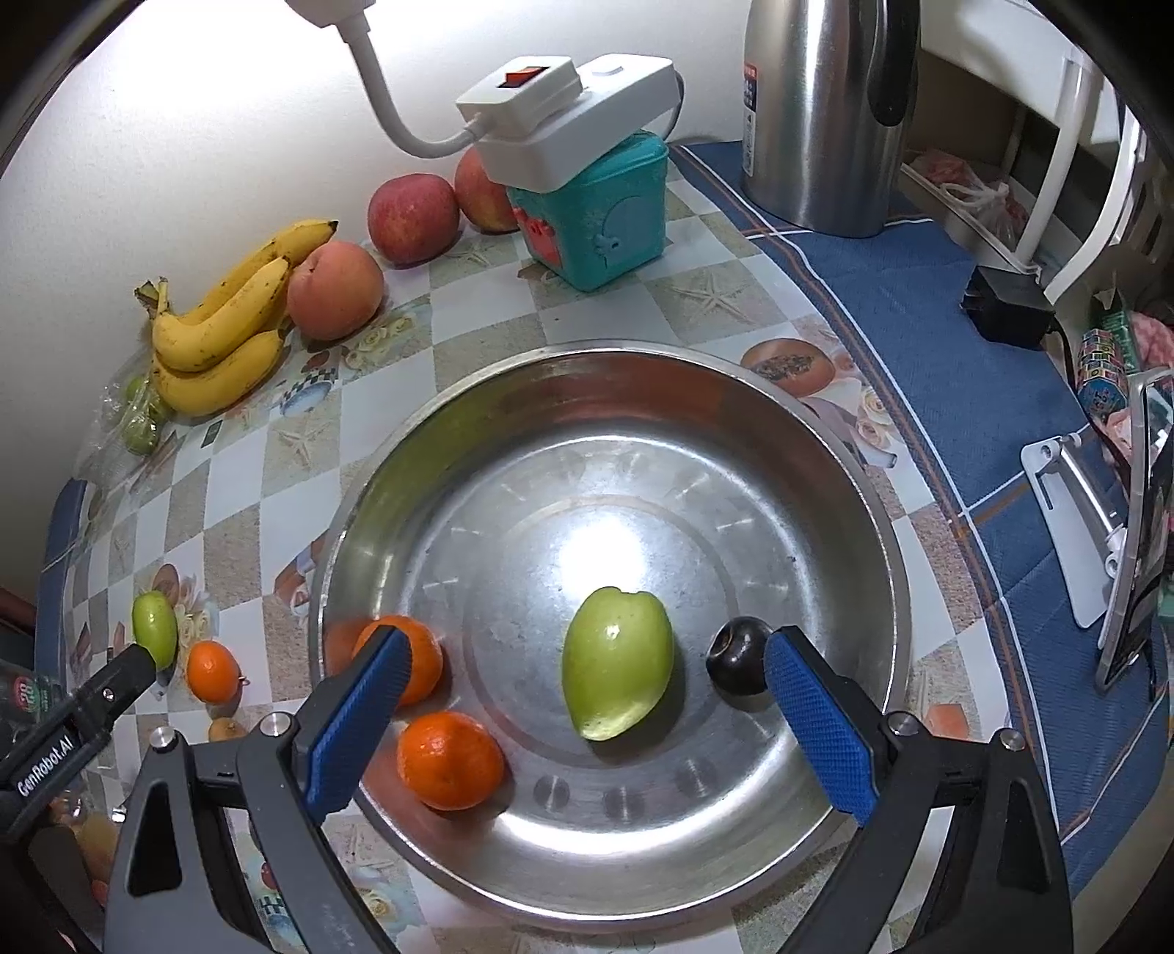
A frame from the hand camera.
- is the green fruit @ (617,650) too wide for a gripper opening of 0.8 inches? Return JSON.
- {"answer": true}
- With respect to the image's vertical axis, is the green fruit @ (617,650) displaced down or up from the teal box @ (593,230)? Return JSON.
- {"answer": "down"}
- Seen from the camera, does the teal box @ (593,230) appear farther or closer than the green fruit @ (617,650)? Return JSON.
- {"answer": "farther"}
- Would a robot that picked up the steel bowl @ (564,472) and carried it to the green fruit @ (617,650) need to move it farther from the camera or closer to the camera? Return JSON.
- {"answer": "closer"}
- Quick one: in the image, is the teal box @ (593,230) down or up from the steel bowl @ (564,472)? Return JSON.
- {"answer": "up"}
